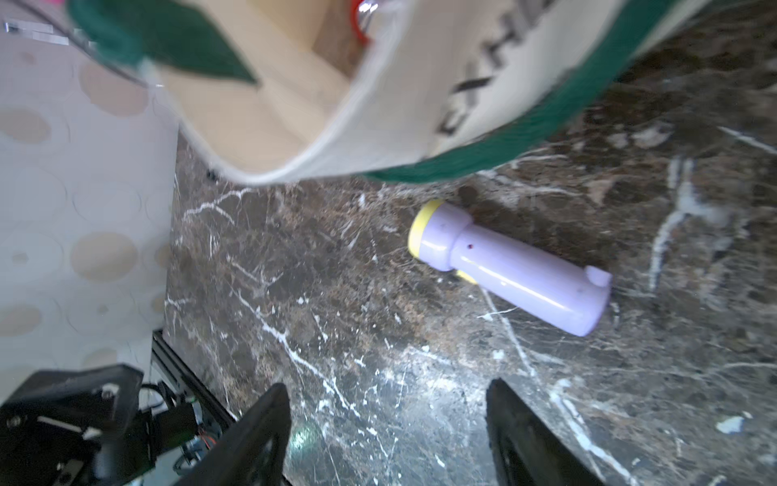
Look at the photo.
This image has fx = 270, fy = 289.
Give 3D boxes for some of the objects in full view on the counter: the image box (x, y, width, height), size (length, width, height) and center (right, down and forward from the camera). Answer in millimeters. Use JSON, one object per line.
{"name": "purple toy flashlight", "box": [408, 200, 204, 136], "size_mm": [116, 40, 45], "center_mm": [77, 11, 185]}

